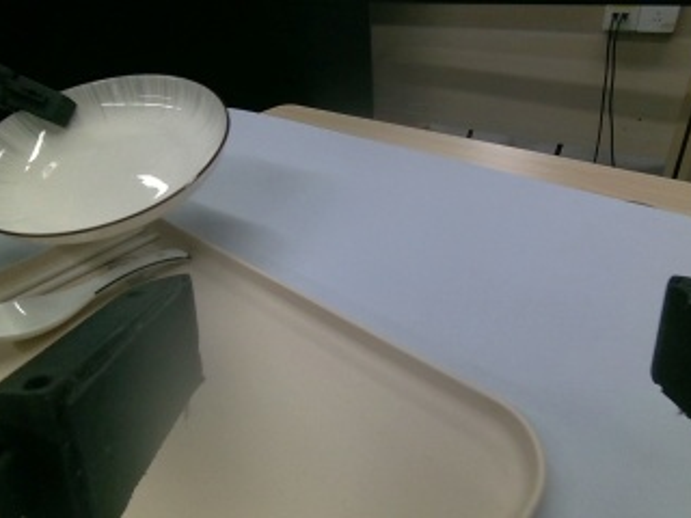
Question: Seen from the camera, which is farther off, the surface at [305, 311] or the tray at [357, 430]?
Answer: The surface at [305, 311]

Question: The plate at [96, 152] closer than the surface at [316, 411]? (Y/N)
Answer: N

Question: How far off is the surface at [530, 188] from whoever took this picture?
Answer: 0.391 metres

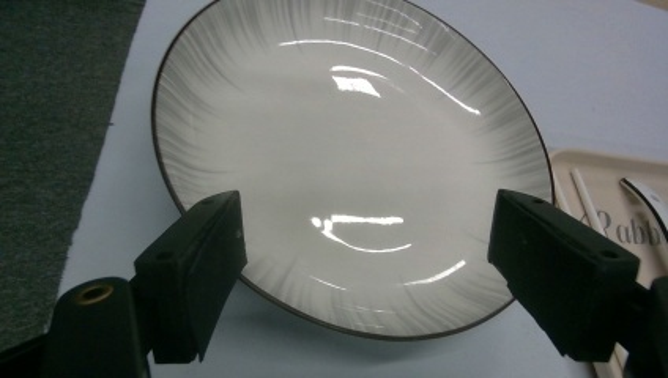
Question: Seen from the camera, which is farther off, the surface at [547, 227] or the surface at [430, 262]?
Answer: The surface at [430, 262]

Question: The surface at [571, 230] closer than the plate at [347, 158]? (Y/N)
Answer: Y

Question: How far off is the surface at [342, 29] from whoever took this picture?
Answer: 0.190 metres

